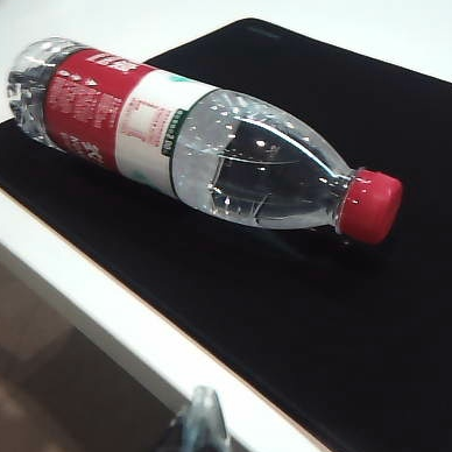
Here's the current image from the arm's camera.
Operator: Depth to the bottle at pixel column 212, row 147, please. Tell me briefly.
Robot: 24.6 centimeters from the camera.
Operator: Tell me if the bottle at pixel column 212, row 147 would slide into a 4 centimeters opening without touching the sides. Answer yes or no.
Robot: no
